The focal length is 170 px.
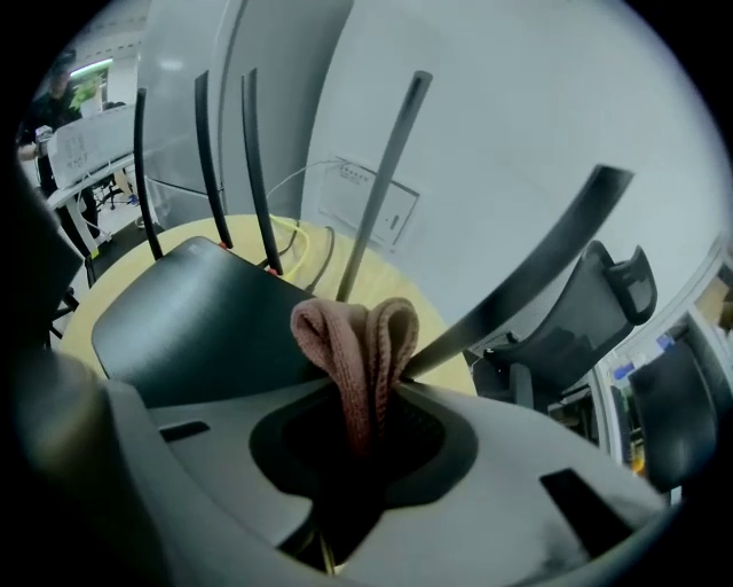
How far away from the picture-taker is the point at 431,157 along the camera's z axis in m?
0.366

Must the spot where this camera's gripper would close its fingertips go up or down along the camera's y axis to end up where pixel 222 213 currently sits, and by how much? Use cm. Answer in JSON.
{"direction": "up", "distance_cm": 13.9}

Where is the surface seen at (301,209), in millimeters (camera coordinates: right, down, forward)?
(-267, -321, 641)

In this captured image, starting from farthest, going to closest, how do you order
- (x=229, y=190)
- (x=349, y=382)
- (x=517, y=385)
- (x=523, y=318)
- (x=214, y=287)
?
(x=523, y=318), (x=229, y=190), (x=517, y=385), (x=214, y=287), (x=349, y=382)

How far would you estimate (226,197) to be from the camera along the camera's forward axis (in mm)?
392

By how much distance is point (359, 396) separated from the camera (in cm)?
8.0

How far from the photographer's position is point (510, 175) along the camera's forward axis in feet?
1.000

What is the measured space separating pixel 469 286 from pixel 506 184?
329 millimetres

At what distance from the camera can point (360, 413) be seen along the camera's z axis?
3.07 inches

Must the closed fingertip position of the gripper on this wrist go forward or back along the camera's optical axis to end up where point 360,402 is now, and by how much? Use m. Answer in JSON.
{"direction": "back", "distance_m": 0.028}

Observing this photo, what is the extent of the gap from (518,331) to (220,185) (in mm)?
1404

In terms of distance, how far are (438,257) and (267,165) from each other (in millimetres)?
684

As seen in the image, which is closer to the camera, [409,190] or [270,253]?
[270,253]

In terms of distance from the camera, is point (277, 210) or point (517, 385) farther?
point (277, 210)

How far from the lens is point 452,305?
0.600 m

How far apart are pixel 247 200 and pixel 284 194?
239 millimetres

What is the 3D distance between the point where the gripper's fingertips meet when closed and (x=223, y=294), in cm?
13.5

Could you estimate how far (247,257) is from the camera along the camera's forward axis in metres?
0.221

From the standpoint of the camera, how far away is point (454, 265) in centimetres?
51.5

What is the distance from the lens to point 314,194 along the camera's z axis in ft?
1.873

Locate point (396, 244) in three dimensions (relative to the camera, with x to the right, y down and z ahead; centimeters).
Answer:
(9.4, -13.9, 53.6)

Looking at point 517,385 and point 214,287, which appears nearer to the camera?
point 214,287

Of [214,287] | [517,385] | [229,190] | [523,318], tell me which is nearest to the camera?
[214,287]

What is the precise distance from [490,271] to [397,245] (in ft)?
1.006

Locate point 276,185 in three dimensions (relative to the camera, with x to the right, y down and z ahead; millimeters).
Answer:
(-377, -429, 606)

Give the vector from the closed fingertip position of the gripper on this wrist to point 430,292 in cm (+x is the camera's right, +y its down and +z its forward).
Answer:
(23.9, -3.5, 50.7)

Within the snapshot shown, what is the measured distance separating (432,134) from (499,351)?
2.356 ft
